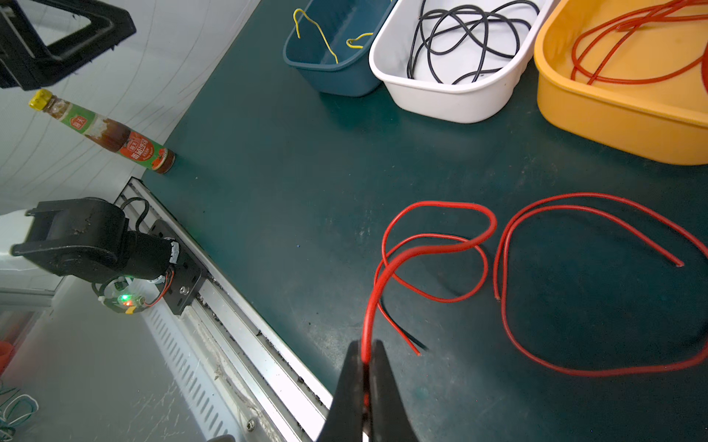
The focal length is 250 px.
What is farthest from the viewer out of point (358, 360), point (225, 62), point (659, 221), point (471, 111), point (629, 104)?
point (225, 62)

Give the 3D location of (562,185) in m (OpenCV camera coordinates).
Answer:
(0.173, -0.023, 0.221)

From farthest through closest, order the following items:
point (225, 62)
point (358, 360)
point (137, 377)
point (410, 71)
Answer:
point (225, 62) > point (137, 377) > point (410, 71) > point (358, 360)

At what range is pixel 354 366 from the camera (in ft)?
0.255

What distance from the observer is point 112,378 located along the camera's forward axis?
0.374 metres

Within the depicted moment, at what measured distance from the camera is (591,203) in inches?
8.17

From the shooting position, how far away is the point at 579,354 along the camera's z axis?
0.180 meters

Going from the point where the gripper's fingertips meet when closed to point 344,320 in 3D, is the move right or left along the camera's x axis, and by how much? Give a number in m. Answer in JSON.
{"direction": "left", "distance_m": 0.022}

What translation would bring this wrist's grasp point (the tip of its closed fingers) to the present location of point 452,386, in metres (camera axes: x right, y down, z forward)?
(0.071, 0.083, 0.110)

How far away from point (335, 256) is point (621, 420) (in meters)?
0.252

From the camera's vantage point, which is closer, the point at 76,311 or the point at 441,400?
the point at 441,400

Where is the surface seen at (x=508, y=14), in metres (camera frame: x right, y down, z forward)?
(0.173, -0.228, 0.304)

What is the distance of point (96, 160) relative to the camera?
1.757 feet

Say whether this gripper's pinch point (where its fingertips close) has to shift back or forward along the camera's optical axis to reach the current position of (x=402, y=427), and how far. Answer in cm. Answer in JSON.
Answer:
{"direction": "back", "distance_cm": 3.6}

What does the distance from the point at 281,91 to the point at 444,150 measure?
333 mm

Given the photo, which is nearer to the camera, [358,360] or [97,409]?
[358,360]

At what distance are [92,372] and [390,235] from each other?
0.528 m

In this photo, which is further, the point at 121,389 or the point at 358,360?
the point at 121,389

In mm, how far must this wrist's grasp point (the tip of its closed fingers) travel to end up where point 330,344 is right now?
184

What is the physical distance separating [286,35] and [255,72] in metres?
0.097

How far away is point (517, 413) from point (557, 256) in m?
0.117

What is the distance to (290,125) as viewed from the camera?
411mm

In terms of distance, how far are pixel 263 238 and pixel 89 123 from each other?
14.93 inches

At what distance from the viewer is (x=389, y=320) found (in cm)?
23.9

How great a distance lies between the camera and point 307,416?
243 millimetres

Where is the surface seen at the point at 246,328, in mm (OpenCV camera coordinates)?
(-149, 134, 306)

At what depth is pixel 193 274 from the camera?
0.367m
